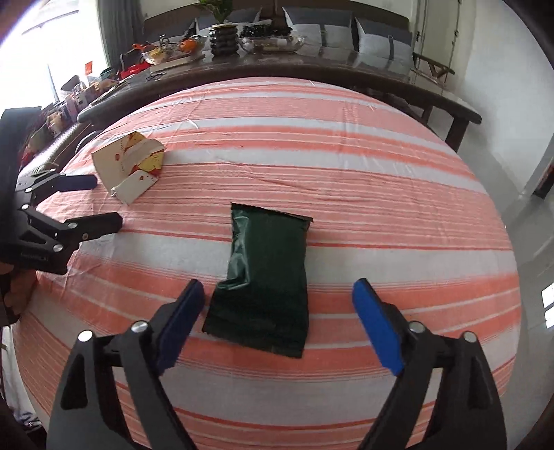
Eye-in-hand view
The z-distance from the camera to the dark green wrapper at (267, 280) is 10.6 cm.
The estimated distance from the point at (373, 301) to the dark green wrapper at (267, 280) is 5.3 cm.
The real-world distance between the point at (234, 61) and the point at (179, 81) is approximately 15.8 cm.
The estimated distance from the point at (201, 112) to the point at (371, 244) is 28.9 cm.
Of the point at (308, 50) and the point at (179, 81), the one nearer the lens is the point at (179, 81).
